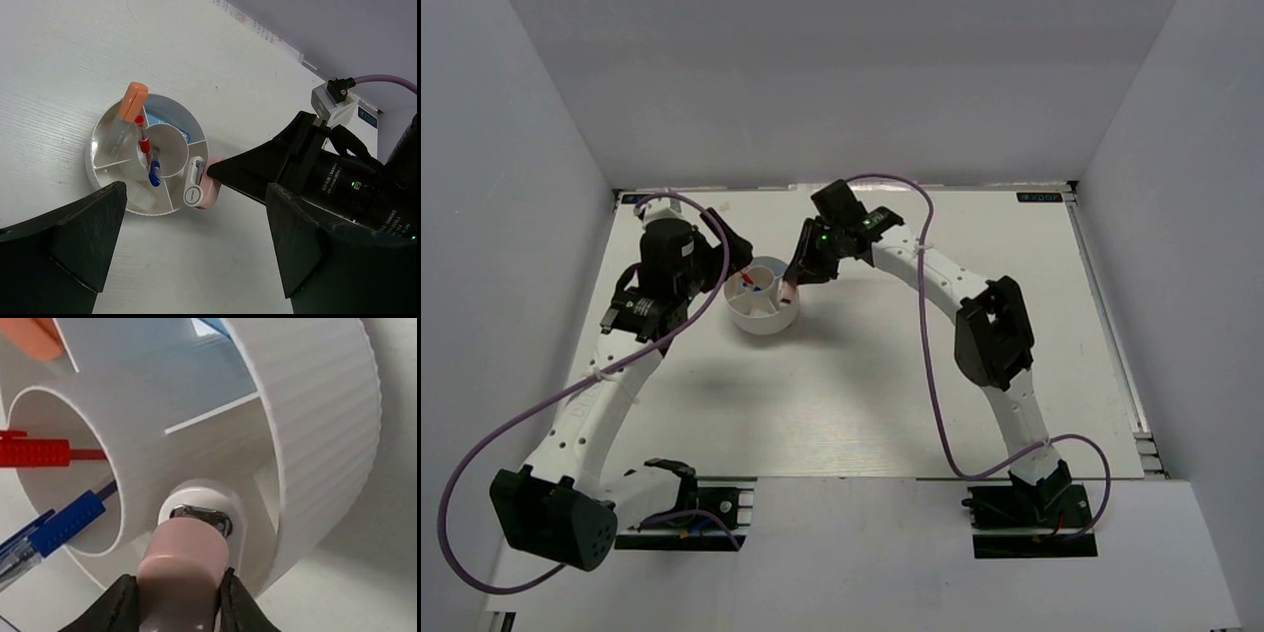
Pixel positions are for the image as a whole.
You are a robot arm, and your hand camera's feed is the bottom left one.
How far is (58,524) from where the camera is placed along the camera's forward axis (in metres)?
0.189

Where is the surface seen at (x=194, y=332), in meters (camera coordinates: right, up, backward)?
(-0.006, 0.061, -0.235)

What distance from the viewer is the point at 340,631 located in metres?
0.282

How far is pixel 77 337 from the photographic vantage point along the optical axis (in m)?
0.195

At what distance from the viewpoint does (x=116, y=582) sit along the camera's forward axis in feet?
0.441

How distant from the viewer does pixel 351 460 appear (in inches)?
7.32

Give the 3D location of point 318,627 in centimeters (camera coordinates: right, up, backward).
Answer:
(6.2, -8.6, -29.1)

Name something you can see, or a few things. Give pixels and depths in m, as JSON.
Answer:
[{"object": "tan clip", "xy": [174, 624], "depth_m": 0.138}, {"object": "round white tub", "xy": [311, 402], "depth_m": 0.160}, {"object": "blue pen", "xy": [22, 556], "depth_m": 0.186}]

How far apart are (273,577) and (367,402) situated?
7.1 centimetres

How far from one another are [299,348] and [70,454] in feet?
0.303

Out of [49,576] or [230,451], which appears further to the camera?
[49,576]

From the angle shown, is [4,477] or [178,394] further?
[4,477]

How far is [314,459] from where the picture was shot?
0.532ft

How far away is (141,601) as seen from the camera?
136mm

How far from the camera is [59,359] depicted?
8.55 inches

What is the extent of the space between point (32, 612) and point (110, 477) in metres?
0.400

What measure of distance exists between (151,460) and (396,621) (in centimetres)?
16.2

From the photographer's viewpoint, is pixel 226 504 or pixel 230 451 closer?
pixel 226 504
